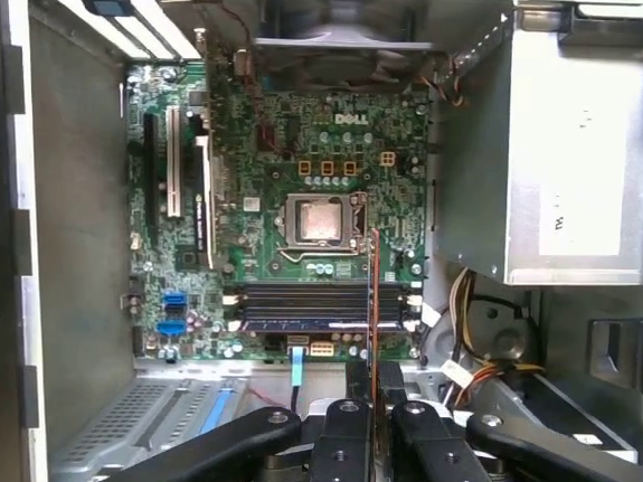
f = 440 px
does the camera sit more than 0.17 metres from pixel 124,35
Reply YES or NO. YES
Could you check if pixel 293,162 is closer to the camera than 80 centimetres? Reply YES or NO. YES
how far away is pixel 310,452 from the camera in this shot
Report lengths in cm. 10.6 centimetres
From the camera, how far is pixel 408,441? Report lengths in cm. 10.1 centimetres
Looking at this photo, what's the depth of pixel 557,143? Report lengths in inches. 8.7 inches
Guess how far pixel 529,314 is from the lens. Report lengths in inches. 15.0 inches
